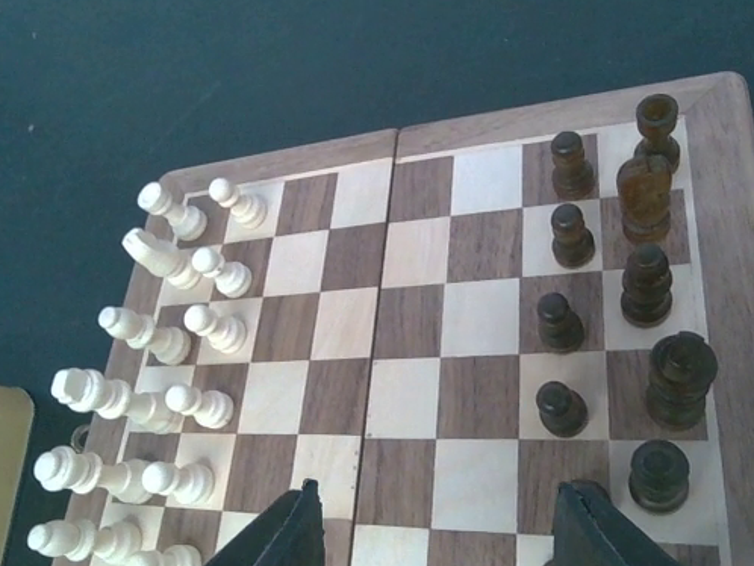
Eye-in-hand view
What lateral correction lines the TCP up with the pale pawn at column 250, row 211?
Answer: 3 in left
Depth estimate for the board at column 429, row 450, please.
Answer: 8 in
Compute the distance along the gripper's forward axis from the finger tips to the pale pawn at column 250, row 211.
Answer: 8 in
